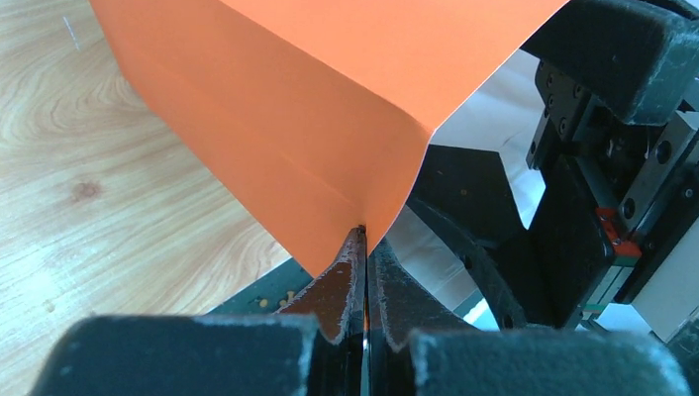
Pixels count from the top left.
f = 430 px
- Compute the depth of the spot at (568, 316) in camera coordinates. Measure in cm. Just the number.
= 13.8
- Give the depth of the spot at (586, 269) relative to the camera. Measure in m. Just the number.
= 0.129
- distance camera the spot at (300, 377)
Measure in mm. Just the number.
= 32
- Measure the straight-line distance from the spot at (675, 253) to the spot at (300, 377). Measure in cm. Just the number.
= 11.7
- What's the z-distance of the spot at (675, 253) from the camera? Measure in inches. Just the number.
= 4.2
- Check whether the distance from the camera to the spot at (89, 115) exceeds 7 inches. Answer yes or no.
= Yes.
